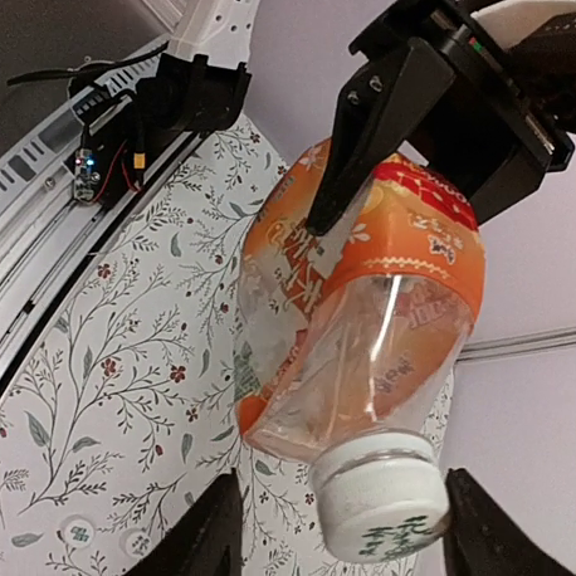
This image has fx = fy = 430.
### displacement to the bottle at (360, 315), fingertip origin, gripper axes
0.5 centimeters right, 3.1 centimeters up and 3.1 centimeters forward, gripper frame.

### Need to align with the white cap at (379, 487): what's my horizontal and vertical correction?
0.7 centimeters right and 1.7 centimeters up, then it's aligned.

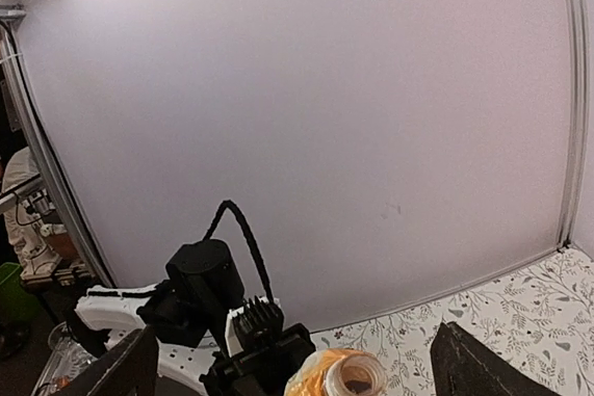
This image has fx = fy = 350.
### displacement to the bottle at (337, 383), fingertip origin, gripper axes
2.3 centimeters right, 7.8 centimeters down and 3.2 centimeters forward, gripper frame.

